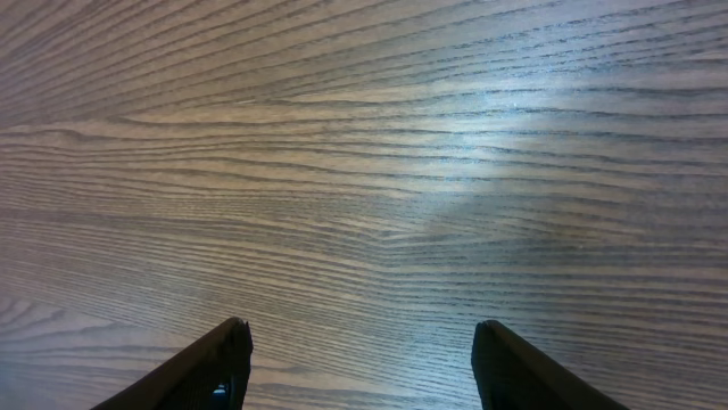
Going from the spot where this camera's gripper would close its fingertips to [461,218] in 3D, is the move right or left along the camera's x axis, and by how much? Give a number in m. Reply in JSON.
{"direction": "right", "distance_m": 0.049}

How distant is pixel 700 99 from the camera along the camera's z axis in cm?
13.6

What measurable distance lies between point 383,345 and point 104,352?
265 millimetres

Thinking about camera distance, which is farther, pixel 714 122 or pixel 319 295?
pixel 319 295

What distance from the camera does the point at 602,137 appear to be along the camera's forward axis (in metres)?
0.150

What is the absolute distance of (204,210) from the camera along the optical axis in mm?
244

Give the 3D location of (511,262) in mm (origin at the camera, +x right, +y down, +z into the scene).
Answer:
(70, 27, 171)

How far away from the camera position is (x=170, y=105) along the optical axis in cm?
24.2

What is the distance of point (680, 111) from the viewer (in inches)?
5.45

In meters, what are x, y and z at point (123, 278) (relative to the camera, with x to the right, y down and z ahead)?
(-0.188, 0.059, 0.290)

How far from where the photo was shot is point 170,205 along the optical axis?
0.256 meters

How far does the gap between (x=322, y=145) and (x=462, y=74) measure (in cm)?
8.0

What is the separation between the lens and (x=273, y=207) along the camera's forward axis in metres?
0.221

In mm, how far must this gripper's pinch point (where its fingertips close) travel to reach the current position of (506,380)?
36

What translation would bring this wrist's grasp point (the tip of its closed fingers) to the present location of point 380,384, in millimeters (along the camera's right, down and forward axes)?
(11, 68, 115)

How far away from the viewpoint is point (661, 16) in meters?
0.137

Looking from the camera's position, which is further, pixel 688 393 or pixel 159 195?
pixel 159 195

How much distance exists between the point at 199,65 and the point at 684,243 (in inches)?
10.34

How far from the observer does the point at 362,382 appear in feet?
0.703

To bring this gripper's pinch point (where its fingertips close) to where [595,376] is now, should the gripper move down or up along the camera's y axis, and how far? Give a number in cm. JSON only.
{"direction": "down", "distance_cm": 4.3}

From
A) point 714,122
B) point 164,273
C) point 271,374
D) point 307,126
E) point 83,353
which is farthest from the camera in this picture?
point 83,353

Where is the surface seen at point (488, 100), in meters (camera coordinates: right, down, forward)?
(0.057, -0.046, 0.165)

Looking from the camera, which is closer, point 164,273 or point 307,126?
point 307,126

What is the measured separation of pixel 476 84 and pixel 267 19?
0.120 metres

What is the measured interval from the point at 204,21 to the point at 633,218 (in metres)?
0.247

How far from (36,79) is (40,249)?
0.150 meters

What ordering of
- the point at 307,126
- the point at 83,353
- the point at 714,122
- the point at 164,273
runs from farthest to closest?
the point at 83,353
the point at 164,273
the point at 307,126
the point at 714,122
